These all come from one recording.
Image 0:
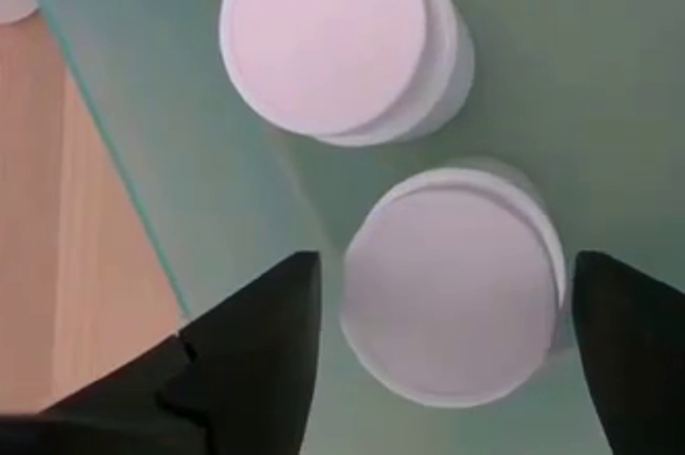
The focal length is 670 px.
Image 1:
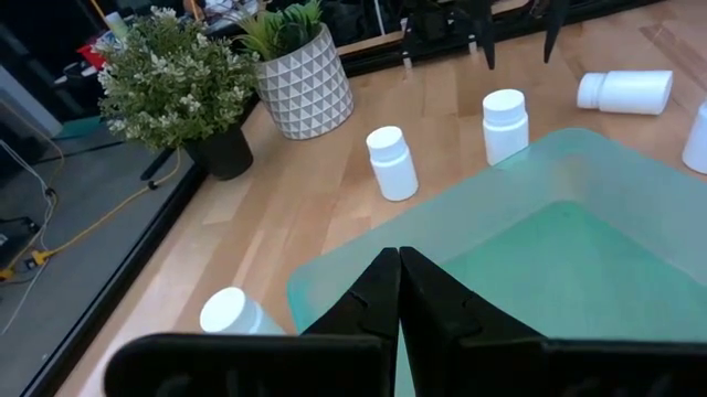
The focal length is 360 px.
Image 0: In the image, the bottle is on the right.
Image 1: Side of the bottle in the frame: right.
